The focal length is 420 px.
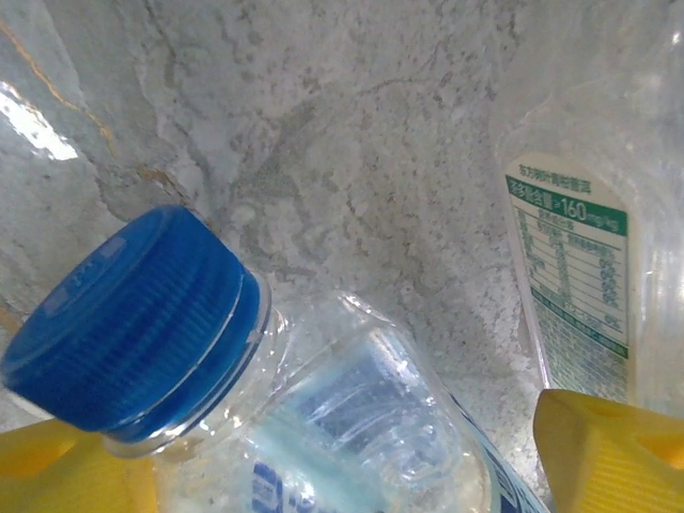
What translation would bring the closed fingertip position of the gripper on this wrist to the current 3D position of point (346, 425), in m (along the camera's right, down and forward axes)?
(-0.001, 0.011, 0.020)

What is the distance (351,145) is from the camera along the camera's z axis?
0.089m

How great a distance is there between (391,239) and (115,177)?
0.060 meters

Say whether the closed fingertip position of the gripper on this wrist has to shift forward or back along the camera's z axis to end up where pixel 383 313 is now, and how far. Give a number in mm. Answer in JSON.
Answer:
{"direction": "forward", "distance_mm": 18}

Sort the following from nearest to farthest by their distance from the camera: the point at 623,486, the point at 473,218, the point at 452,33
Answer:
1. the point at 623,486
2. the point at 452,33
3. the point at 473,218

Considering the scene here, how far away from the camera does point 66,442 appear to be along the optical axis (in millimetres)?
71

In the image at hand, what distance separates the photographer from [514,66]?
0.298 feet

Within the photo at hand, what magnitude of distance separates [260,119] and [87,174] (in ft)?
0.110

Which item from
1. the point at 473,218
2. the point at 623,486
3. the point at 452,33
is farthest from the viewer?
the point at 473,218

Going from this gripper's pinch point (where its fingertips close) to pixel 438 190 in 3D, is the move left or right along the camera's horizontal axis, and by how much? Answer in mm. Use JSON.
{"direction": "right", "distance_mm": 20}

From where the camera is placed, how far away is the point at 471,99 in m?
0.091

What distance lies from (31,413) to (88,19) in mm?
86

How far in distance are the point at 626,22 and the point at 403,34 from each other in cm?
5.4

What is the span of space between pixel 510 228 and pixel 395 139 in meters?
0.042

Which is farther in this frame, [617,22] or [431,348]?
[431,348]

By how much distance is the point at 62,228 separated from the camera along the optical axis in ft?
0.262

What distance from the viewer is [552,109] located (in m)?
0.098

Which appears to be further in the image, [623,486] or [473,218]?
[473,218]

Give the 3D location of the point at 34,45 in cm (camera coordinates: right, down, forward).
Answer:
(-5.0, -3.4, 6.7)

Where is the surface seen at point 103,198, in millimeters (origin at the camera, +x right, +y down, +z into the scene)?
(-47, -11, 79)

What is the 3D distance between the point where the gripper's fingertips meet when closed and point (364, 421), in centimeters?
2.5

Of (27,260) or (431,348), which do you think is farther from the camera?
(431,348)

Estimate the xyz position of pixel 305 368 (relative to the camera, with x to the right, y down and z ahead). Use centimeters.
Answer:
(-1.1, 2.8, 10.7)

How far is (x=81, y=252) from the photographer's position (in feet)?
0.272

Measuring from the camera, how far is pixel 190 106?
3.02 inches

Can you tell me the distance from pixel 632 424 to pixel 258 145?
0.084 m

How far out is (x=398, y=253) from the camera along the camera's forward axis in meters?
0.104
